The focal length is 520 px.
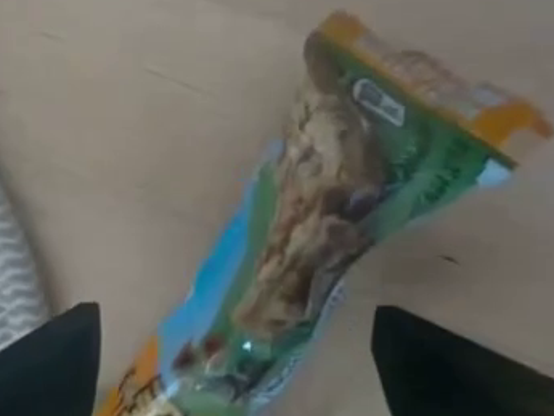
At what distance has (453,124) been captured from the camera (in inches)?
3.23

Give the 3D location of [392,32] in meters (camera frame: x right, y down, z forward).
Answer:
(0.021, -0.032, 0.102)

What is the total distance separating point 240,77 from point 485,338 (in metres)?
0.07

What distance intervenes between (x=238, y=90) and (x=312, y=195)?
0.117ft

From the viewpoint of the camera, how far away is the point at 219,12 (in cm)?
10.5

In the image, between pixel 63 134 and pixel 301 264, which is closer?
pixel 301 264

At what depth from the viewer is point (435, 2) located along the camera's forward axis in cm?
10.1

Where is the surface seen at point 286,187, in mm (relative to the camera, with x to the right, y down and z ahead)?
(1, -3, 85)

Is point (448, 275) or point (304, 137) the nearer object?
point (304, 137)

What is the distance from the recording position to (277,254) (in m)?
0.09

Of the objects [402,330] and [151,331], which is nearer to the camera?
[402,330]

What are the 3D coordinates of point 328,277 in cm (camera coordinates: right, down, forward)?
(0.8, 1.1, 8.5)

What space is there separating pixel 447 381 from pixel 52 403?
59 millimetres

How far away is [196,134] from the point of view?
0.360ft

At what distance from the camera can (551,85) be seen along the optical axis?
10.2 cm

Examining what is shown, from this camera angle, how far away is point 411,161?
82 millimetres

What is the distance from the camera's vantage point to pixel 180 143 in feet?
0.36

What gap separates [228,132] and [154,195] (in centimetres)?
2.1

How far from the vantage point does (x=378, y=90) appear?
0.267 feet

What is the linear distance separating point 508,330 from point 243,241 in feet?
0.19

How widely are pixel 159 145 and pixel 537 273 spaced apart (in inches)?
3.11
